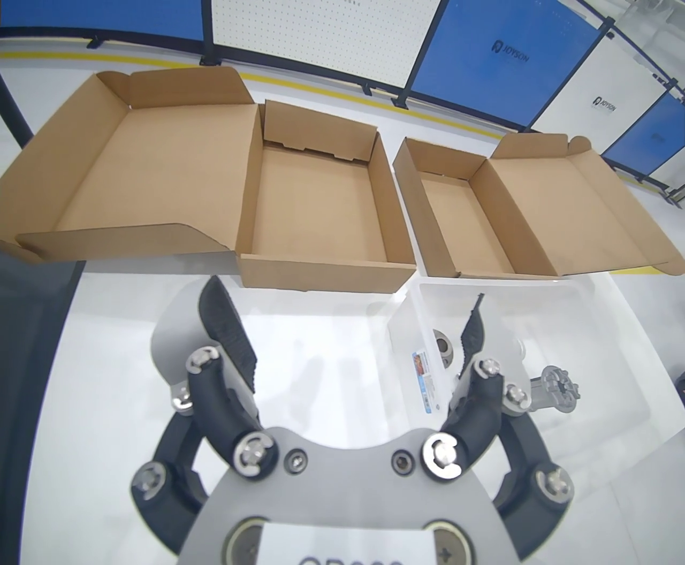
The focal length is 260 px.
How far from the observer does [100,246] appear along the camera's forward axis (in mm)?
236

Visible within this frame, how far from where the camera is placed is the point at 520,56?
5.754 feet

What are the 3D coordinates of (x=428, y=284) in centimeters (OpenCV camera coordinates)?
(10.0, 0.2, 29.1)

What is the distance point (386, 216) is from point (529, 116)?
9.183 ft

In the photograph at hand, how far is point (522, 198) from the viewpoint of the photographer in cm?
48.5

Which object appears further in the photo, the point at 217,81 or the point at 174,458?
the point at 217,81

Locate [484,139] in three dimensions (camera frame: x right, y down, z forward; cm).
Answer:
(116.9, -116.6, 201.6)

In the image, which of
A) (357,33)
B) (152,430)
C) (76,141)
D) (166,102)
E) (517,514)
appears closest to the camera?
(517,514)

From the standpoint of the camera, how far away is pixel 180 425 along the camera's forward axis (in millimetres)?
80

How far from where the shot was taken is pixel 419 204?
43.6 cm

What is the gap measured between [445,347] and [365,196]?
29.3 cm

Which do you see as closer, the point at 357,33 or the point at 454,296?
the point at 454,296

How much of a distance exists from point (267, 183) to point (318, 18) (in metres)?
1.728

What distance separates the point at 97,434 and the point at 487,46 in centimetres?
266.8

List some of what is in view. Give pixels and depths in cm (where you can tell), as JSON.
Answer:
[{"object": "tray", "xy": [590, 320], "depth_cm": 35.6}, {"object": "flange", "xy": [440, 337]}]

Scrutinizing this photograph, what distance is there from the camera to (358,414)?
0.285 metres

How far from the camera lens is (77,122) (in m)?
0.313

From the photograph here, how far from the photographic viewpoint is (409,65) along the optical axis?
1.727 m
